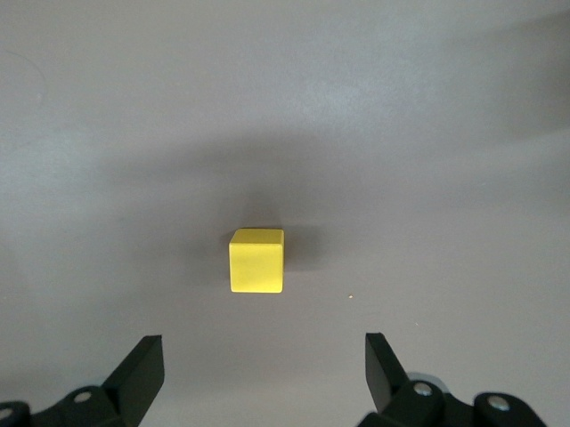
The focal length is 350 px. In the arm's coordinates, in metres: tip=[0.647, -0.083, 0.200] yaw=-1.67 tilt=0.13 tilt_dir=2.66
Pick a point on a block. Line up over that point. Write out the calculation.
Block: pixel (257, 261)
Going straight down, the gripper lands at: (282, 233)
Gap right in the picture ~ -0.022 m
Gap up in the picture ~ -0.019 m
Picture right, in the arm's axes = (cos(yaw), sin(yaw)) = (cos(-1.67), sin(-1.67)) = (-0.099, -0.995)
Picture up, in the arm's axes = (-sin(yaw), cos(yaw)) = (0.995, -0.099)
Move = gap right * picture right + gap up * picture up = -0.022 * (-0.099, -0.995) + (-0.019) * (0.995, -0.099) = (-0.017, 0.024) m
New position = tip + move = (0.647, -0.083) + (-0.017, 0.024) = (0.630, -0.059) m
Length of the move = sqrt((-0.017)**2 + 0.024**2) = 0.029 m
Lined up before moving (within 0.02 m)? 0.029 >= 0.02, so no
